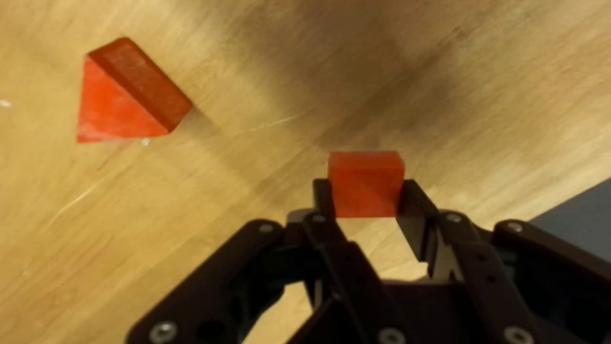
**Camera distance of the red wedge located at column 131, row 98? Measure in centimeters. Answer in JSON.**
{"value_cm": 15.4}

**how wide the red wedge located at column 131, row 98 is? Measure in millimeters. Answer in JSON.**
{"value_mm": 47}

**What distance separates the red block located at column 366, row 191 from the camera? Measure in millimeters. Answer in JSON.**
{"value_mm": 163}

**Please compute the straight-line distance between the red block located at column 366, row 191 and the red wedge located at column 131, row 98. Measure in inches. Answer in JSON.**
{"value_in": 4.5}

